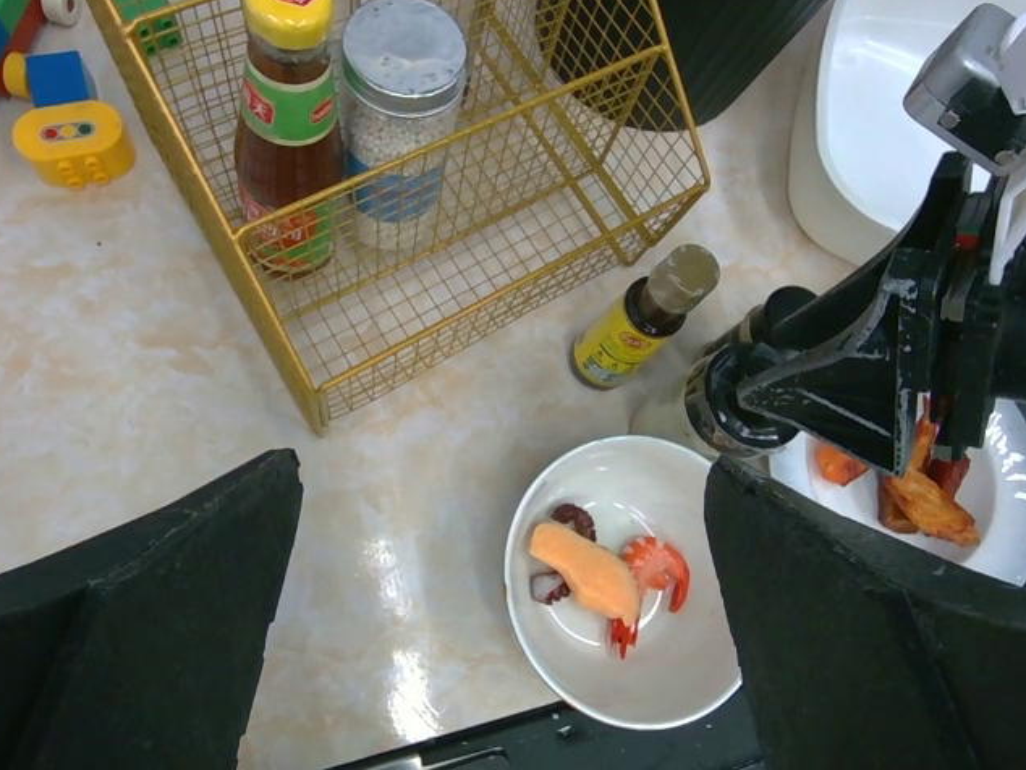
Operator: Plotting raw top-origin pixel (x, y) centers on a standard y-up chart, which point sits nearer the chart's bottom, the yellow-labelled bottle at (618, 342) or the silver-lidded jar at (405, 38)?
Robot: the silver-lidded jar
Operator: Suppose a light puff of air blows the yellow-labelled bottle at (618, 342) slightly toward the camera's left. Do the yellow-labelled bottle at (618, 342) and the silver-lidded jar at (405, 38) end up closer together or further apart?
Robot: closer together
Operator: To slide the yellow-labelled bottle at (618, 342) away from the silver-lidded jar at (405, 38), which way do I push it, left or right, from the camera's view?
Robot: right
